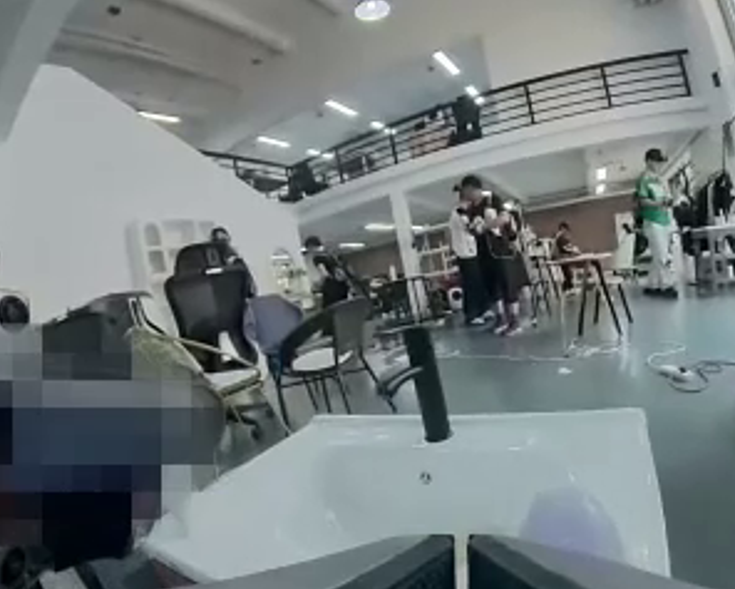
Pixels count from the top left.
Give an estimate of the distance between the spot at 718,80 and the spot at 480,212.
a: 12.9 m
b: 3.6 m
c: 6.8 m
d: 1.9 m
b: 3.6 m
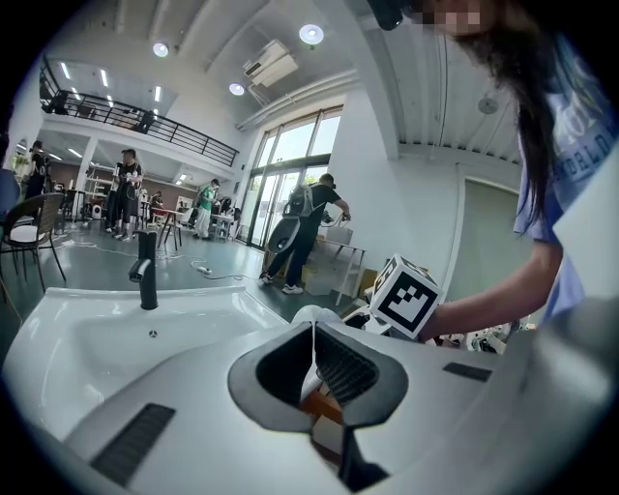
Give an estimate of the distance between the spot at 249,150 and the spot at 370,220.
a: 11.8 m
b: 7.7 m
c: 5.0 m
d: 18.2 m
c: 5.0 m
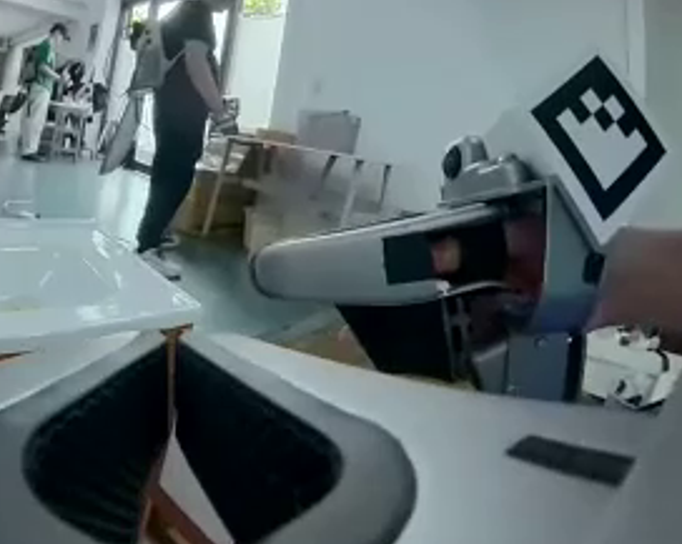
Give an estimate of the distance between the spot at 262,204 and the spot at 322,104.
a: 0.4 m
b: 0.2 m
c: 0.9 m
c: 0.9 m
